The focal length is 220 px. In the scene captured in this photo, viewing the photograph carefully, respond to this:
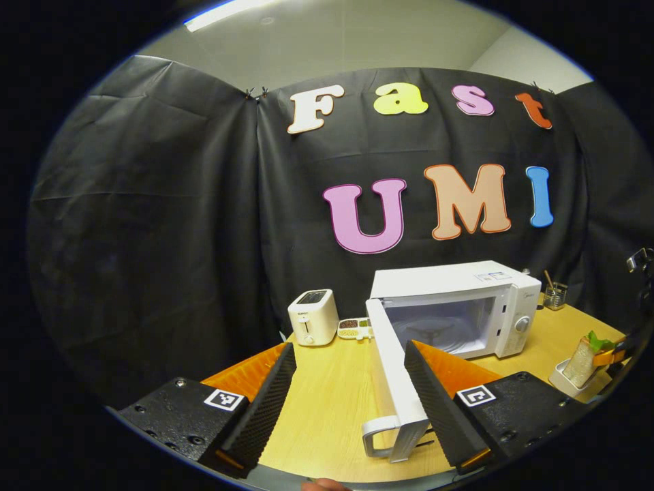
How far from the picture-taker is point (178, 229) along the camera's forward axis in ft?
1.807

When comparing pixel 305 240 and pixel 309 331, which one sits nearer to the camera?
pixel 309 331

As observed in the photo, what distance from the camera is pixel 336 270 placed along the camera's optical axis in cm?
83.4

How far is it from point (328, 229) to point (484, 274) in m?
0.568

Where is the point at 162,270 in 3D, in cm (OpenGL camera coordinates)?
(-46.9, -7.5, -48.5)

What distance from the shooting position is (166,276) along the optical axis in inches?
19.41

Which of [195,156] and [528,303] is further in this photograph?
[195,156]

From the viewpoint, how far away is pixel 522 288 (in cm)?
30.6

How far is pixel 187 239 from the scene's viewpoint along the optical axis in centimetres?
57.8

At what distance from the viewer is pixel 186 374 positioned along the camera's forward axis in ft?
1.427

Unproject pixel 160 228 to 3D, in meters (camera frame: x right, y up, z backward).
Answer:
(-0.489, 0.059, -0.498)

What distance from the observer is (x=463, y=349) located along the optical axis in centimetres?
40.6

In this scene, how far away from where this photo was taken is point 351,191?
2.552 ft

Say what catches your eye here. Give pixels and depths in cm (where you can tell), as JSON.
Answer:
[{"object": "microwave door", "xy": [390, 372], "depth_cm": 17.9}, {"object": "smooth white microwave", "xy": [455, 307], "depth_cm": 54.8}, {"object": "small white dish", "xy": [565, 382]}, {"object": "boxy white toaster", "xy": [313, 317], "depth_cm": 60.5}]

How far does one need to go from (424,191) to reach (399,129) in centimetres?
30.5

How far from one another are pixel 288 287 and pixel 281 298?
0.061 metres

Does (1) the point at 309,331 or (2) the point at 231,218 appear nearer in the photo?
(1) the point at 309,331

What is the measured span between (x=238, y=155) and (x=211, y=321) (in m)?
0.739
